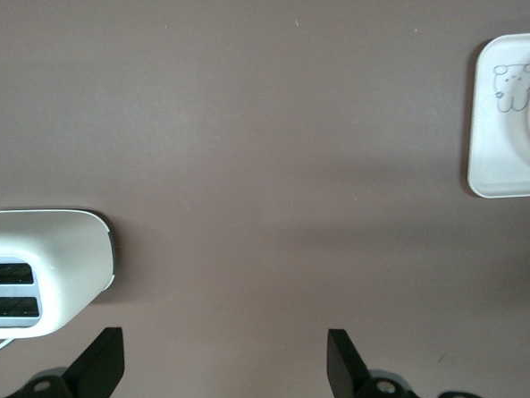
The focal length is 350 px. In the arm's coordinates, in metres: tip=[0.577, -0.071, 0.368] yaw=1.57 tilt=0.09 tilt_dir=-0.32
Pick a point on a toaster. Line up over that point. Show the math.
Toaster: pixel (38, 269)
Spot straight below the gripper: (247, 216)
Error right in the image: about -0.232 m
Error up in the image: about -0.029 m
Image right, in the arm's axes = (cos(yaw), sin(yaw)) = (cos(1.57), sin(1.57)) = (0.001, 1.000)
Image up, in the arm's axes = (-sin(yaw), cos(yaw)) = (-1.000, 0.001)
Move = error right * image right + error up * image up = -0.232 * (0.001, 1.000) + (-0.029) * (-1.000, 0.001) = (0.029, -0.232) m
Goal = tip + move = (0.577, -0.071) + (0.029, -0.232) = (0.606, -0.303) m
Distance to move = sqrt(0.029^2 + (-0.232)^2) = 0.234 m
Lined up to begin with (within 0.02 m)? 0.234 >= 0.02, so no
